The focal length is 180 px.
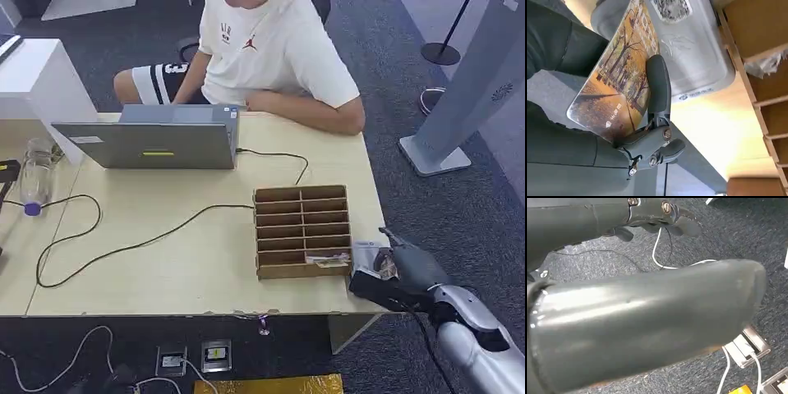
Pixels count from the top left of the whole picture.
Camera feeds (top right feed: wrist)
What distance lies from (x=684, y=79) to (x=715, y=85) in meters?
0.03

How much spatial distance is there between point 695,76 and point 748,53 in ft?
0.23

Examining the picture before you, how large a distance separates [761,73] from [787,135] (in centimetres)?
4.1

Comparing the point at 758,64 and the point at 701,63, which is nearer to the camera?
the point at 758,64

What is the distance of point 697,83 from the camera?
178 millimetres

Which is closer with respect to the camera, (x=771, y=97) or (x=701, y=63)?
(x=771, y=97)

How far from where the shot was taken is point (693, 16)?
0.414ft

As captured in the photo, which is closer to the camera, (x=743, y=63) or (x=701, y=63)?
(x=743, y=63)

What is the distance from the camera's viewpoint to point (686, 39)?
0.14 m

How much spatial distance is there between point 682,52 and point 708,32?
0.03 metres

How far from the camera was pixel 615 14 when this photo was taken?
0.13 m

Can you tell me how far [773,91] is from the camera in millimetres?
107

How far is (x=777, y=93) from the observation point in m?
0.10

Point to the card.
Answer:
(614,90)

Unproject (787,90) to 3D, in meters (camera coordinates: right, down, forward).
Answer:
(0.074, -0.004, 0.104)

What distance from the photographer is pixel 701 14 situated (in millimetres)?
124

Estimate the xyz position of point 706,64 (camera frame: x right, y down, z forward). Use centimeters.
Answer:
(4.3, -3.0, 15.8)

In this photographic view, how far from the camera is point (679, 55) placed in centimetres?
15.3
